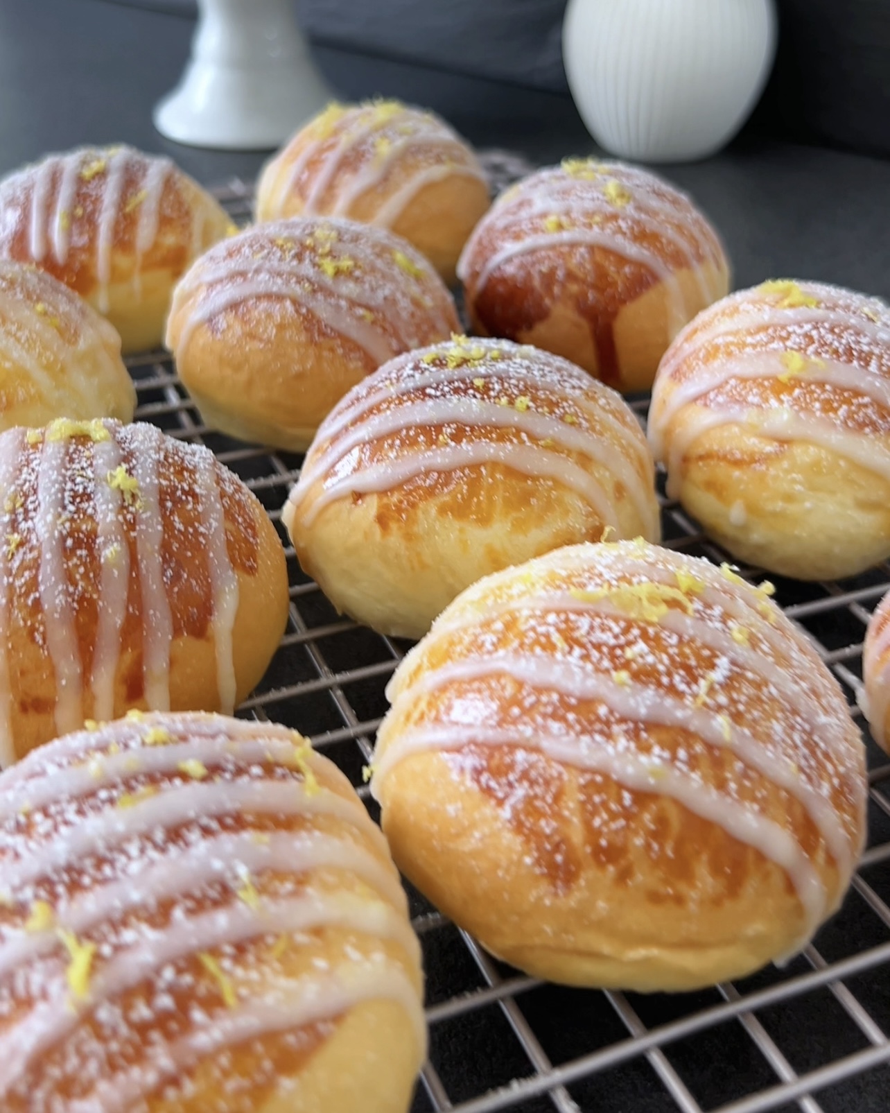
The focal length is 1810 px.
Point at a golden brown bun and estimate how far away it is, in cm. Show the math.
Location: (623, 769)
Opposite edges: (389, 695), (860, 849)
Span in the image = √((860 - 389)² + (849 - 695)²) = 496 px
Physical span ≈ 8.3 cm
Distance from the camera = focal length × physical span / span in the image = 1810 × 8.3 / 496 = 30.3 cm
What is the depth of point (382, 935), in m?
0.282
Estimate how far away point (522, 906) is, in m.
0.299
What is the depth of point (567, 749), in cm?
30.0
